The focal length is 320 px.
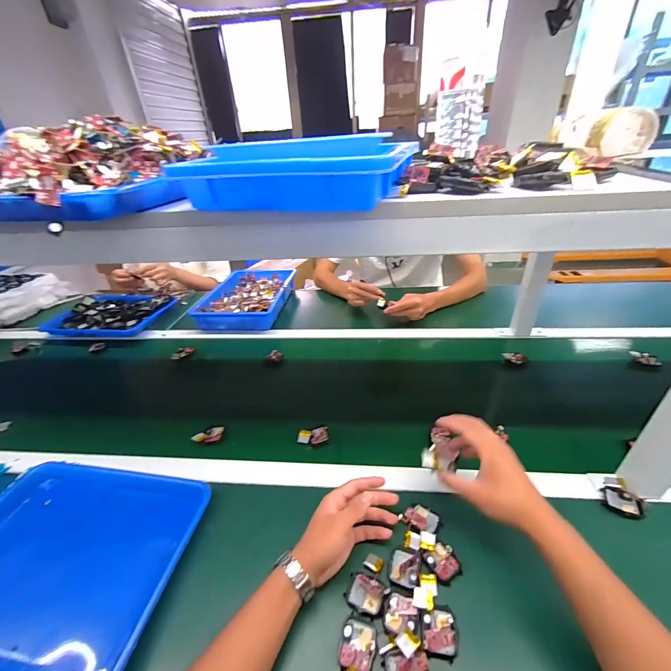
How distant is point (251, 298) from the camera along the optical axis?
101.8 centimetres

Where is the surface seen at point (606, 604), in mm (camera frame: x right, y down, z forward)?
(251, 249, 296)

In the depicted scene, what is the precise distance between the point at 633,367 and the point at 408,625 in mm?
733

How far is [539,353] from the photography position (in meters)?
0.836

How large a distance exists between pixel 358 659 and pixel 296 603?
8.3cm

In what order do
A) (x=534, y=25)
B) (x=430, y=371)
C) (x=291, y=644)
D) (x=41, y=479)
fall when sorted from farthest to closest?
(x=534, y=25), (x=430, y=371), (x=41, y=479), (x=291, y=644)

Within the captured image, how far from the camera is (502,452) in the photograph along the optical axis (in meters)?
0.385

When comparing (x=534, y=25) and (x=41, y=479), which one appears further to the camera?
(x=534, y=25)

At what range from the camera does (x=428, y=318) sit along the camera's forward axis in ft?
3.202

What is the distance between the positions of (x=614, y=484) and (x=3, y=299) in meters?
1.564

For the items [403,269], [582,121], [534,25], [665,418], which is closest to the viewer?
[665,418]

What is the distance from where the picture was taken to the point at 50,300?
1.123 meters

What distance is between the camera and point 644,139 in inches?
16.66

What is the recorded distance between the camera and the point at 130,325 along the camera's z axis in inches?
37.27

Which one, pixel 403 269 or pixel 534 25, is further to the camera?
pixel 534 25

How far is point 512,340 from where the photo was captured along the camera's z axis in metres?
0.857

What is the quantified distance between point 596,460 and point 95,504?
0.904 metres

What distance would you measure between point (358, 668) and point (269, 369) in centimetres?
58.2

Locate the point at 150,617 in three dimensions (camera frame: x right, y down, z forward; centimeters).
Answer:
(-21.0, 32.1, 36.7)

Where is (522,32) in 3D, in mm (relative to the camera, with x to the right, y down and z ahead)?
(1141, -1844, 1930)

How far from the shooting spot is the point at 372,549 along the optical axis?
43.0cm

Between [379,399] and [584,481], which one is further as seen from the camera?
[379,399]

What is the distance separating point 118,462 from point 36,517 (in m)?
0.146
